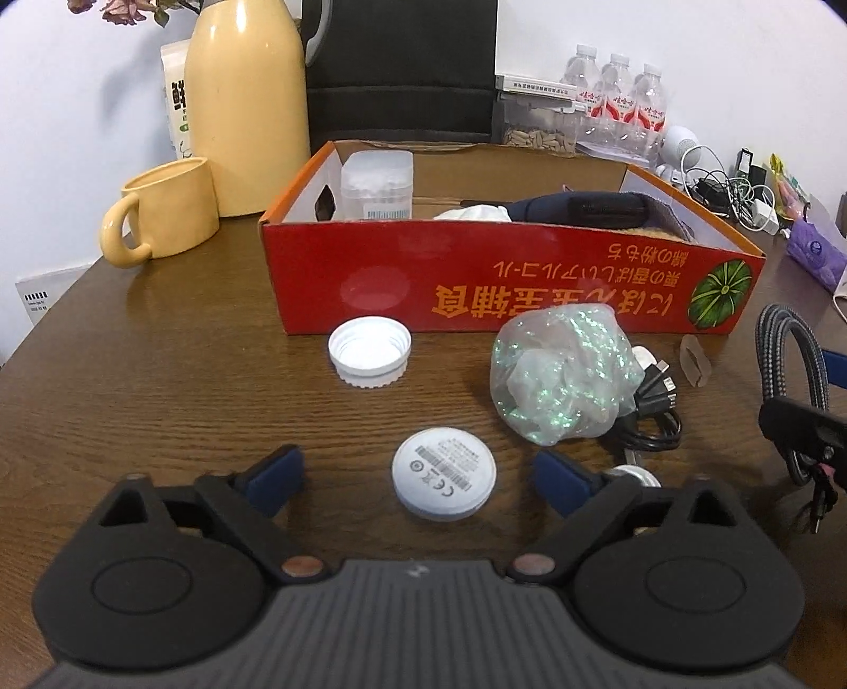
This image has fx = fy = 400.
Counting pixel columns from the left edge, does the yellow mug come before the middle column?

Yes

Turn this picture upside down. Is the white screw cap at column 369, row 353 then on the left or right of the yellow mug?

Left

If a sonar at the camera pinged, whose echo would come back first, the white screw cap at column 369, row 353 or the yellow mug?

The white screw cap

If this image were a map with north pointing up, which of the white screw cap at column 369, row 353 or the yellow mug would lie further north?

The yellow mug

